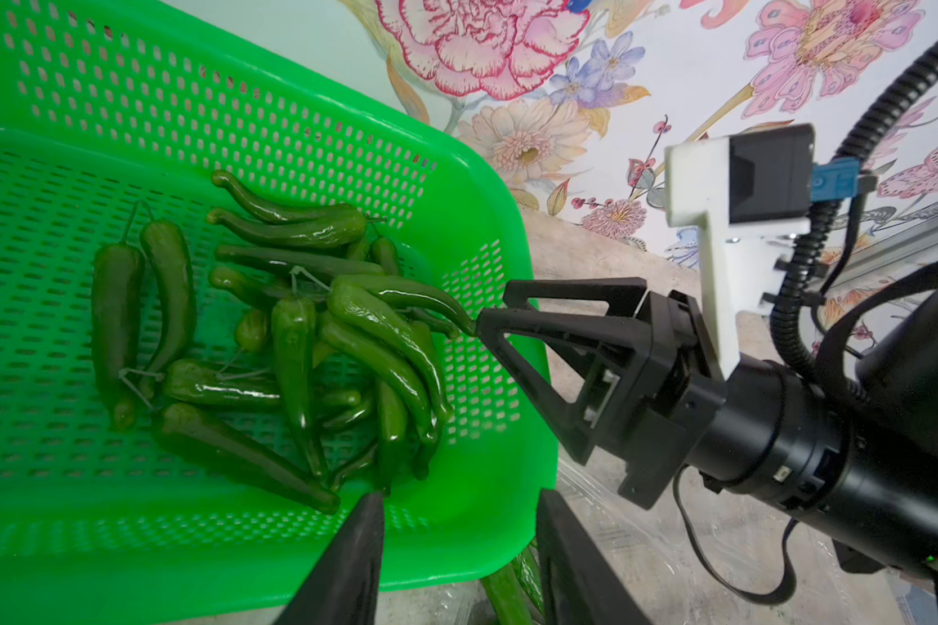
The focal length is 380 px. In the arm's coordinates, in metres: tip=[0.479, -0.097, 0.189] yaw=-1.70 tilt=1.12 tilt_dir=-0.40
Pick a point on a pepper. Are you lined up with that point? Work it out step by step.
Pepper: pixel (192, 433)
Where the gripper would land if lowered vertically: (322, 543)
Gap right in the image: about -0.076 m
Gap up in the image: about 0.043 m
Image right, in the arm's axes = (cos(yaw), sin(yaw)) = (cos(-1.70), sin(-1.70)) = (-0.129, -0.992)
Image up, in the arm's axes = (-sin(yaw), cos(yaw)) = (0.992, -0.129)
Move = gap right * image right + gap up * image up = -0.076 * (-0.129, -0.992) + 0.043 * (0.992, -0.129) = (0.052, 0.070) m
Target = tip + move = (0.479, -0.097) + (0.052, 0.070) = (0.531, -0.027) m
Length of the move = sqrt(0.052^2 + 0.070^2) = 0.087 m
Lined up (within 0.02 m)? 0.087 >= 0.02, so no
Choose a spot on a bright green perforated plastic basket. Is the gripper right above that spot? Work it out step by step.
Bright green perforated plastic basket: pixel (94, 98)
Where the gripper would land if lowered vertically: (322, 543)
Gap right in the image: about -0.183 m
Gap up in the image: about 0.208 m
Image right, in the arm's axes = (cos(yaw), sin(yaw)) = (cos(-1.70), sin(-1.70)) = (-0.129, -0.992)
Image up, in the arm's axes = (-sin(yaw), cos(yaw)) = (0.992, -0.129)
Move = gap right * image right + gap up * image up = -0.183 * (-0.129, -0.992) + 0.208 * (0.992, -0.129) = (0.230, 0.155) m
Target = tip + move = (0.479, -0.097) + (0.230, 0.155) = (0.709, 0.058) m
Length of the move = sqrt(0.230^2 + 0.155^2) = 0.277 m
Lined up (within 0.02 m)? 0.277 >= 0.02, so no
